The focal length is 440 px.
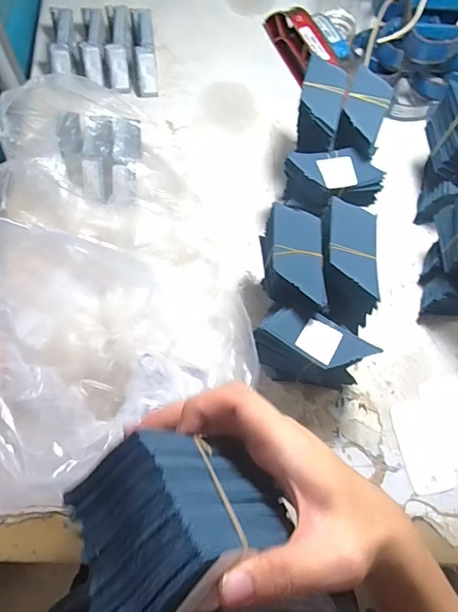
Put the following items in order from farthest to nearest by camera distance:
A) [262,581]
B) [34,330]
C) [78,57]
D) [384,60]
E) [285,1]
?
[285,1] → [78,57] → [384,60] → [34,330] → [262,581]

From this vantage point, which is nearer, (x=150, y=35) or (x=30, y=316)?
(x=30, y=316)

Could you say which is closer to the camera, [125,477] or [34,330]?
[125,477]

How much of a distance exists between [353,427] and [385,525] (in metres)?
0.285

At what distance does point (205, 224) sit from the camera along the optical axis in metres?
0.598

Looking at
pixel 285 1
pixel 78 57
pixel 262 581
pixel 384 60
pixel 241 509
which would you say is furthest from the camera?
pixel 285 1

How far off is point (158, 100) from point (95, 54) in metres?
0.109

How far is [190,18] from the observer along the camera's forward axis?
28.46 inches

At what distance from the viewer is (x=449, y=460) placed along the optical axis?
1.672 ft

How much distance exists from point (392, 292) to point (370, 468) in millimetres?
221

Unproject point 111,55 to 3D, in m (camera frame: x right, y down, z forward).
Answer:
(-0.174, -0.372, 0.648)

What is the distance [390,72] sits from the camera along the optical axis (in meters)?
0.607

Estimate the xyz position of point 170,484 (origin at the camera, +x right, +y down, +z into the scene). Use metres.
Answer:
(-0.027, 0.083, 0.202)

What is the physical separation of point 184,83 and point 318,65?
0.865 feet

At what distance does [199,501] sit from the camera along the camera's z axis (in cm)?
20.3

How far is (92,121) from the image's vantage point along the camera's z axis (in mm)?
583

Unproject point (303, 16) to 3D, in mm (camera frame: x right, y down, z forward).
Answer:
(109, -424, 639)

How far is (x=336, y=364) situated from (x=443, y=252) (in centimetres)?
20.1

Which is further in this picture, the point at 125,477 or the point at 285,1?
the point at 285,1

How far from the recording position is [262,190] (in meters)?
0.616

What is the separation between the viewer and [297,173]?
49.7 centimetres

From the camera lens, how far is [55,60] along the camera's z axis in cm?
64.9

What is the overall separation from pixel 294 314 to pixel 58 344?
0.287 m
